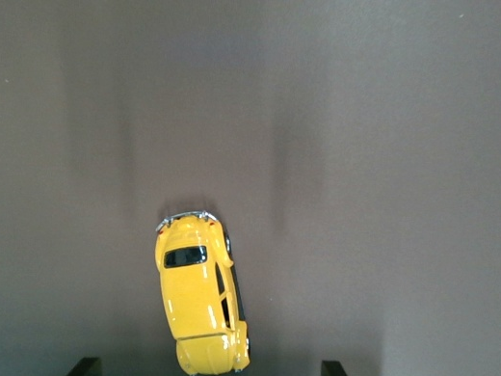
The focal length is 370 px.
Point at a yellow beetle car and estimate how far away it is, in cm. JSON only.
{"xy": [203, 308], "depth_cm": 22.0}
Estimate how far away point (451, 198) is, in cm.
22.4
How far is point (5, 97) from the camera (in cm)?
23.9
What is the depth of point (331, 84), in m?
0.218
